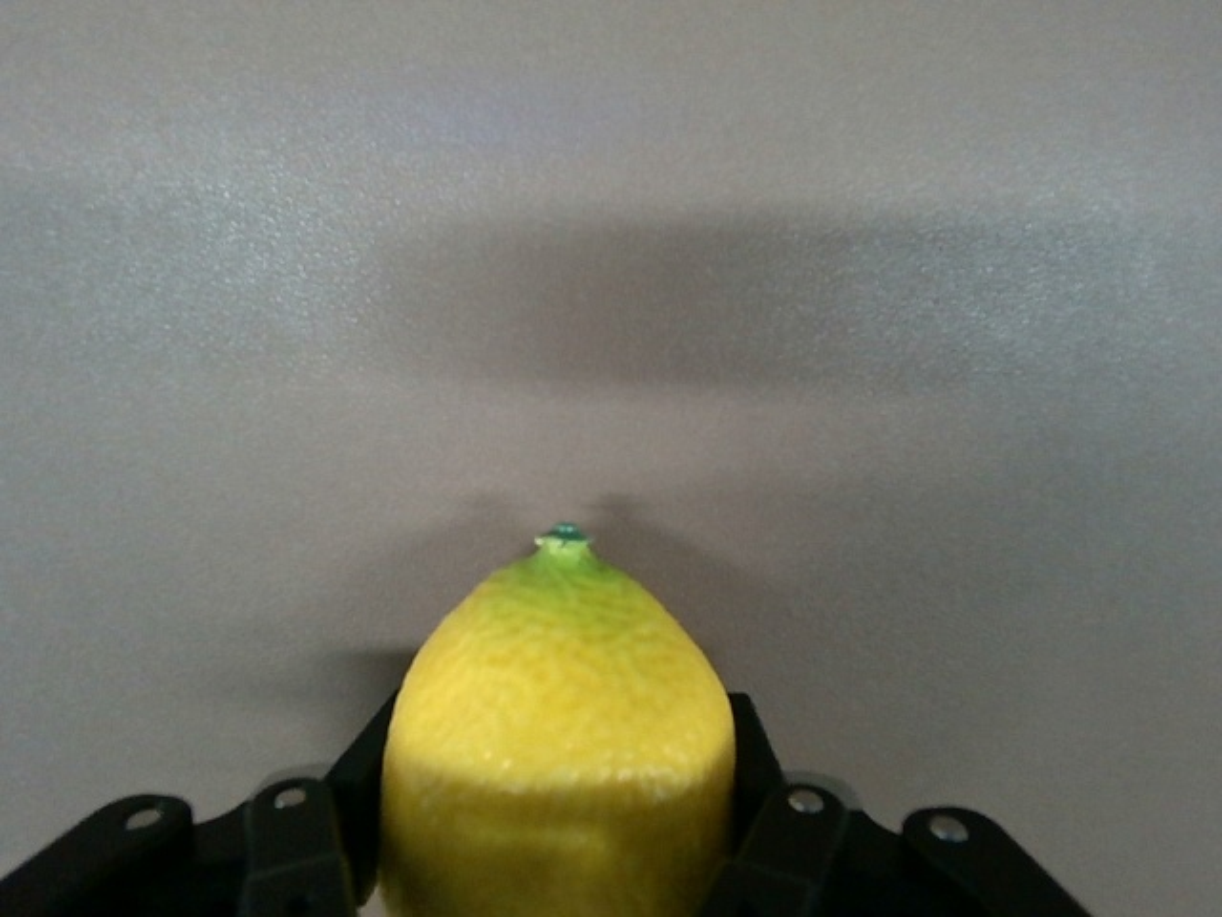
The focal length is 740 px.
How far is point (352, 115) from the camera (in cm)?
12.9
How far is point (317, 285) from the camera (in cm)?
13.6
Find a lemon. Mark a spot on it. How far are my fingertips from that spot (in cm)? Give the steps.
Where the fingertips would meet: pixel (570, 746), depth: about 16.4 cm
Lemon: pixel (558, 774), depth: about 10.5 cm
Forward = object depth - fingertip depth = 10.5 - 16.4 = -5.9 cm
Right of the fingertips: about 0.2 cm
Down from the fingertips: about -1.8 cm
Total distance = sqrt(forward^2 + right^2 + down^2) = sqrt((-5.9)^2 + 0.2^2 + (-1.8)^2) = 6.2 cm
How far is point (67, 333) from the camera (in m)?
0.135
